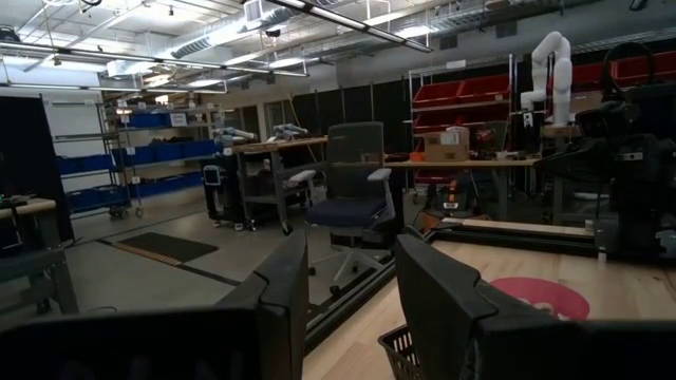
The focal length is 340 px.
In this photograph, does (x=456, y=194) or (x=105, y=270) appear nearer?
(x=456, y=194)

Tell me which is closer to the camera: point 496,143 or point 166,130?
point 496,143

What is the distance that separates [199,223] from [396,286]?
4.319m

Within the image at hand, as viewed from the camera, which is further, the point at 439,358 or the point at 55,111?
the point at 55,111

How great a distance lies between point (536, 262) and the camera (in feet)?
2.029

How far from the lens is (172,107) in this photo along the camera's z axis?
537.6cm

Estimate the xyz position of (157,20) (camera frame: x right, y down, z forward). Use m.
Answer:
(-2.658, -2.522, 4.938)

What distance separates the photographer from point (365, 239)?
283.4 centimetres

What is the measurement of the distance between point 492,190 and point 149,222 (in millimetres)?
4317

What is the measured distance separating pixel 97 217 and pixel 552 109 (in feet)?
18.897

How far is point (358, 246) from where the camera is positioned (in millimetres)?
2828

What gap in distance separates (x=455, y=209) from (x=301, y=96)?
12.516 feet

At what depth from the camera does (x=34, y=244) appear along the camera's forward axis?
6.128 ft

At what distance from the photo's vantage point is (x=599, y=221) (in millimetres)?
687

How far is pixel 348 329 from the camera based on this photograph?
1.510ft

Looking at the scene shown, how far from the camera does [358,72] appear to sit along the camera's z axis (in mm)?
5596

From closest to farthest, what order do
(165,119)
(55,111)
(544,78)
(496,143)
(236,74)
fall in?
(544,78)
(496,143)
(55,111)
(165,119)
(236,74)

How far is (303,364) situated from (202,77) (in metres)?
6.326

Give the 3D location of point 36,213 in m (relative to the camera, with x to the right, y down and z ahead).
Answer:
(-1.631, 0.109, 1.816)

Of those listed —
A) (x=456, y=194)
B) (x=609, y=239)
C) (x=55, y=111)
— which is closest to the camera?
(x=609, y=239)

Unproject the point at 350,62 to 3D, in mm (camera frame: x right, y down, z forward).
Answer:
(163, -2155, 5630)

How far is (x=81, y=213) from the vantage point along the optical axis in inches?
189.36

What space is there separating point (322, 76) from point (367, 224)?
13.599ft
